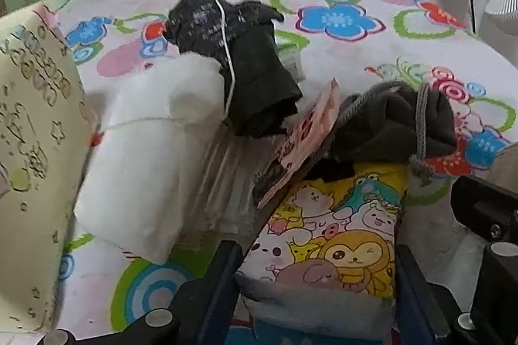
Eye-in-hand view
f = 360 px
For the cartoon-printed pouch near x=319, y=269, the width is 1.8 inches.
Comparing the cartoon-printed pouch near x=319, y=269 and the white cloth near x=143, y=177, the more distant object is the white cloth.
